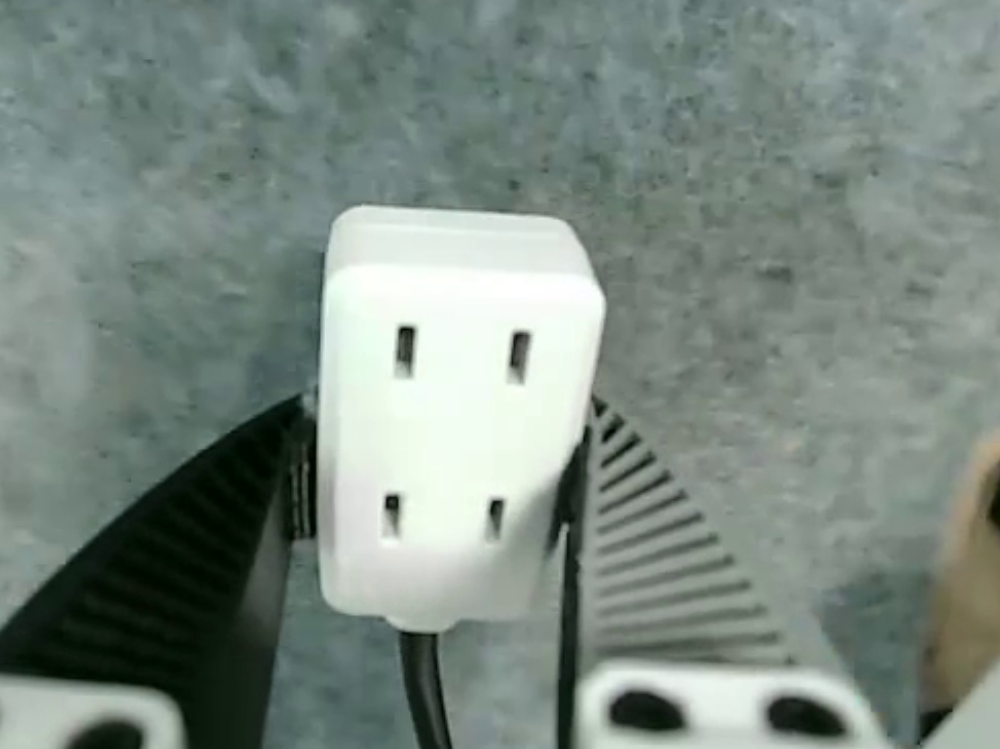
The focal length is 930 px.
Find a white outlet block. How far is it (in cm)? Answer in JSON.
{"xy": [456, 306], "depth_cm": 10.6}
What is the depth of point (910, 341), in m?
0.14
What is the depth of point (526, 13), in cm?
12.8
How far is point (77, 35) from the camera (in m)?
0.14
